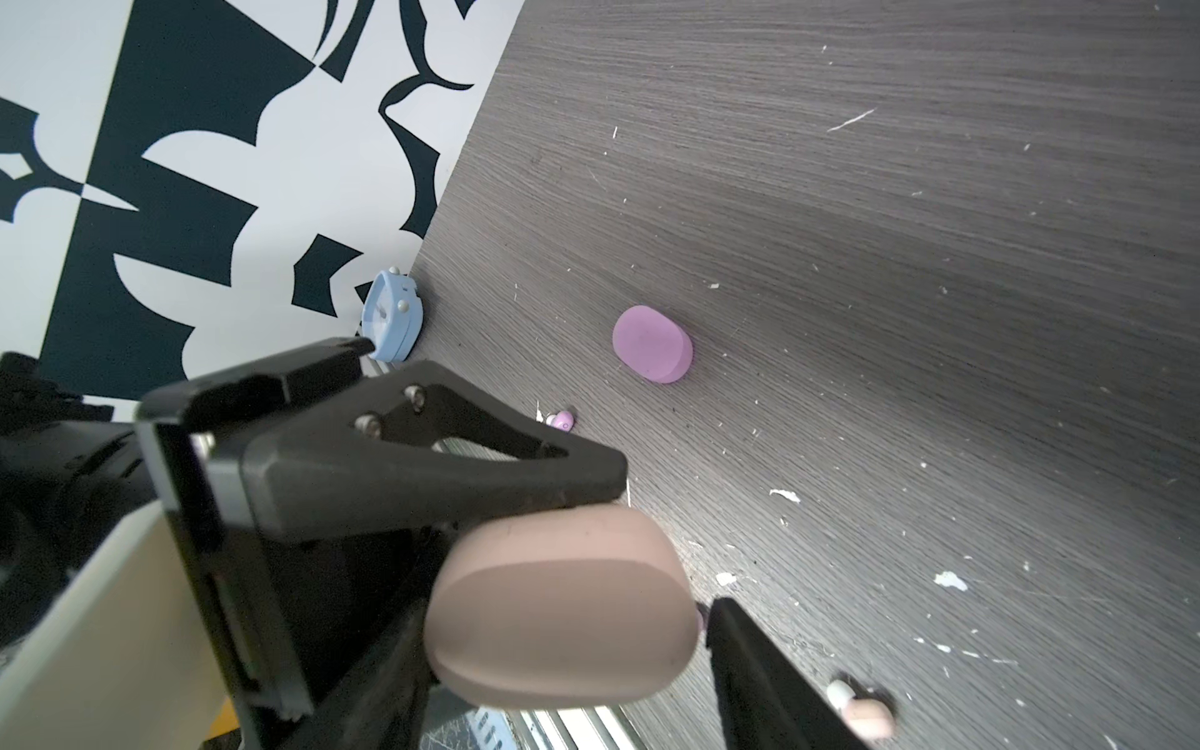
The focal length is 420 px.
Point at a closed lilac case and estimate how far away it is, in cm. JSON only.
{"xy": [651, 345], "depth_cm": 28.7}
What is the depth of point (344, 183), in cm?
54.0
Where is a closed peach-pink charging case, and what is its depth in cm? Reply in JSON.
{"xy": [557, 604], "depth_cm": 8.7}
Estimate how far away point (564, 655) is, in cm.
8.8
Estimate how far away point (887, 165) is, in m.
0.238
